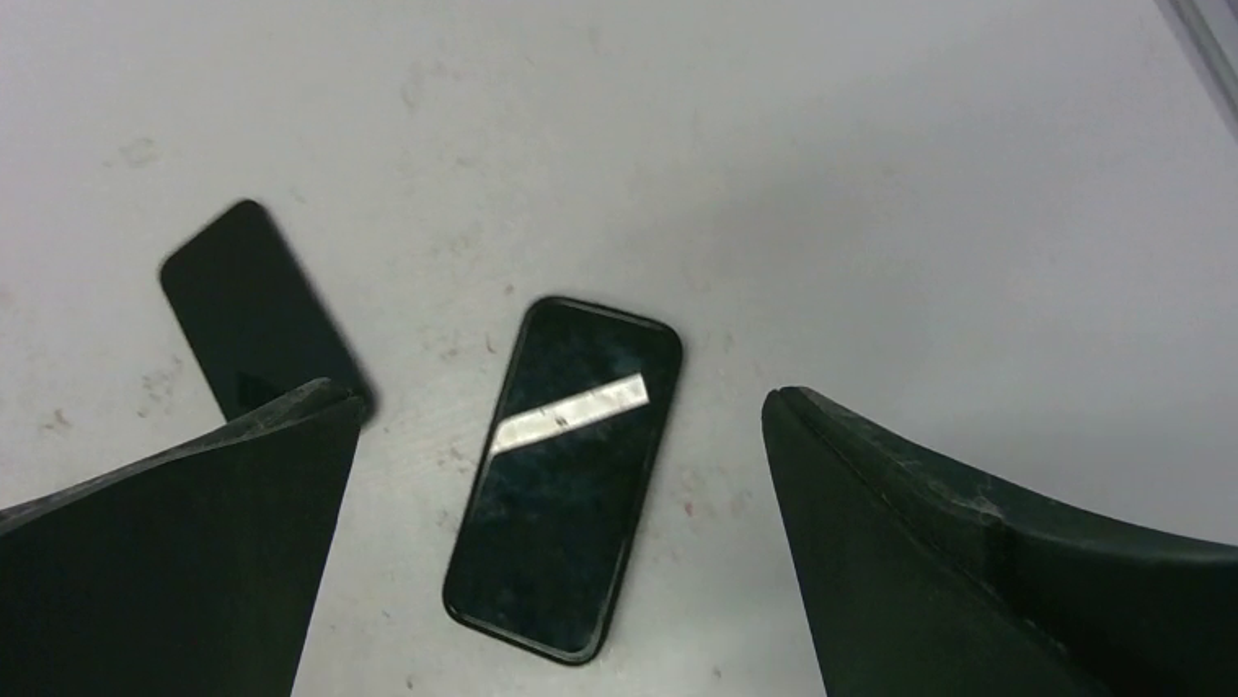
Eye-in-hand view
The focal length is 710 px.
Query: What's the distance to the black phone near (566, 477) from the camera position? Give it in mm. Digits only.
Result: 310
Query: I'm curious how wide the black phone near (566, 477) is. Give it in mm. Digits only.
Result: 74
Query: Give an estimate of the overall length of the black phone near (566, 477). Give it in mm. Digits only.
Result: 150
